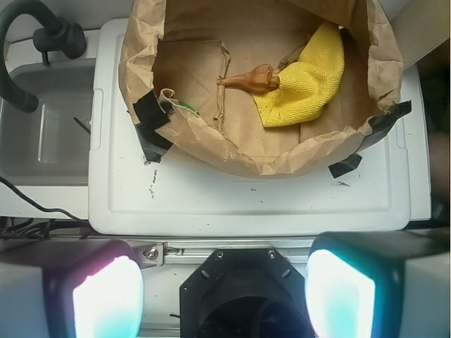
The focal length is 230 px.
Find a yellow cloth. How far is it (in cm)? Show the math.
Pixel: (311, 80)
Edge pixels: (265, 126), (343, 47)
Span in the image = sqrt((343 - 265)^2 + (126 - 47)^2) = 111 px
Physical span ≈ 12.6 cm
Distance from the camera = focal length * physical span / span in the image = 230 * 12.6 / 111 = 26.1 cm
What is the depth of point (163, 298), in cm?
28.5
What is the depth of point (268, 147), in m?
0.30
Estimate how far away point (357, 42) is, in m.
0.23
